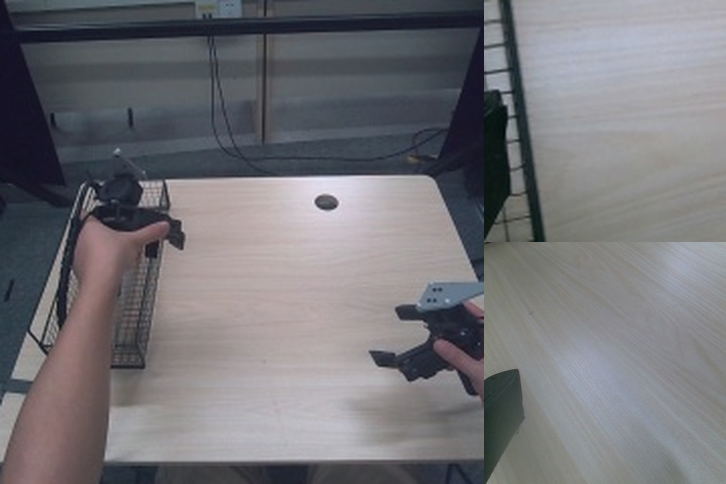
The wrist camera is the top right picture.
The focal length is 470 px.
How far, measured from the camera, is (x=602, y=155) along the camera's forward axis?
0.262 metres

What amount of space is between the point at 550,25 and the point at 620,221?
11.4 centimetres

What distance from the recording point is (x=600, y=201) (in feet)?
0.855

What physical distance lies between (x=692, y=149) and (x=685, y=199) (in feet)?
0.093

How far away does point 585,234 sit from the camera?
0.848 ft

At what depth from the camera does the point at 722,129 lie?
0.272 metres

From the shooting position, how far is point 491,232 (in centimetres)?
25.3

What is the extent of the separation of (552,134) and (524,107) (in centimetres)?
2.1

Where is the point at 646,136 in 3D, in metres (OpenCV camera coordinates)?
(0.024, 0.008, 0.266)

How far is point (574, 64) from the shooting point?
0.860 ft

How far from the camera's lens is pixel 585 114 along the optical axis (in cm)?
26.2

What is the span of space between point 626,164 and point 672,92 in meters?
0.048

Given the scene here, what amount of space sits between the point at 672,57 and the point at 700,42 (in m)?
0.020

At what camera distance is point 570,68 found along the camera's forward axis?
0.262m

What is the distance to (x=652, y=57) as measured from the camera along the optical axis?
0.881 feet

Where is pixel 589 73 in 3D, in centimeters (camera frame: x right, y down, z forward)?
(-0.8, -2.7, 26.3)

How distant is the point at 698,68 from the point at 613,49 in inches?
2.02

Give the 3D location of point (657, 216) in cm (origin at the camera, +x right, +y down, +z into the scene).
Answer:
(3.0, 5.3, 26.4)
